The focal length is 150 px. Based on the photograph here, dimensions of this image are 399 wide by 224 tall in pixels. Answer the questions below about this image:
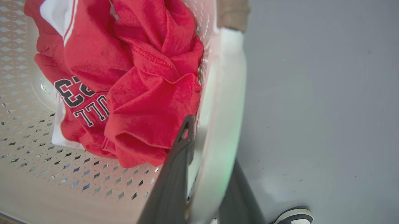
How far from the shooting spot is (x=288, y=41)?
24.8 centimetres

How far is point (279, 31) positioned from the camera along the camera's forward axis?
0.797 feet
